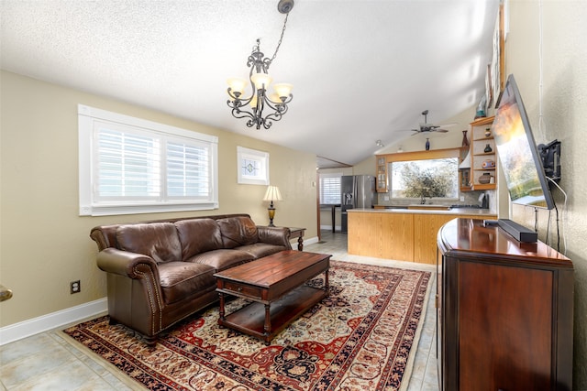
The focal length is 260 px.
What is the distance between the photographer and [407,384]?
61.8 inches

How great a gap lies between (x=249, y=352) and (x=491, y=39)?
4435 mm

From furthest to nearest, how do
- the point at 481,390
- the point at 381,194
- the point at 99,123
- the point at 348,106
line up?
the point at 381,194 > the point at 348,106 > the point at 99,123 > the point at 481,390

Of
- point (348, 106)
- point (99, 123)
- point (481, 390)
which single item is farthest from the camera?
point (348, 106)

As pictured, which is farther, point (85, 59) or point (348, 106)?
point (348, 106)

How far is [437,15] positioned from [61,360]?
4.39m

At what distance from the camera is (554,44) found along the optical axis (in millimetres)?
1202

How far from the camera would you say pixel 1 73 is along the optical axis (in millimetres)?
2098

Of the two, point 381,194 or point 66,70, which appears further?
point 381,194

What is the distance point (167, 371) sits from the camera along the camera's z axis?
1.70m

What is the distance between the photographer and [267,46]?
2.53m

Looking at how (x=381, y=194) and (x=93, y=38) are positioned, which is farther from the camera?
(x=381, y=194)

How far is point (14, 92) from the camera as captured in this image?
7.07 ft

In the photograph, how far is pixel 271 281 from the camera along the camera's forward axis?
80.4 inches

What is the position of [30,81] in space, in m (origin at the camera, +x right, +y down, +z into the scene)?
(-2.29, -0.99, 2.24)

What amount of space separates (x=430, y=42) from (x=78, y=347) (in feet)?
15.0

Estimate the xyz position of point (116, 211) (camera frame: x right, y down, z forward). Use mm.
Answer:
(-1906, 167, 2764)

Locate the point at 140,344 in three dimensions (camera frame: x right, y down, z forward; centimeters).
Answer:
(-119, 117, 201)

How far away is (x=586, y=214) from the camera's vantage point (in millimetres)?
970

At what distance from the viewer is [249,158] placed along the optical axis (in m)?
4.58

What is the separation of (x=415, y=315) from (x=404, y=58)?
118 inches

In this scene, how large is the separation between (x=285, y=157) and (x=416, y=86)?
2674 millimetres

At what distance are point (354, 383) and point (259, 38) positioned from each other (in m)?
2.83
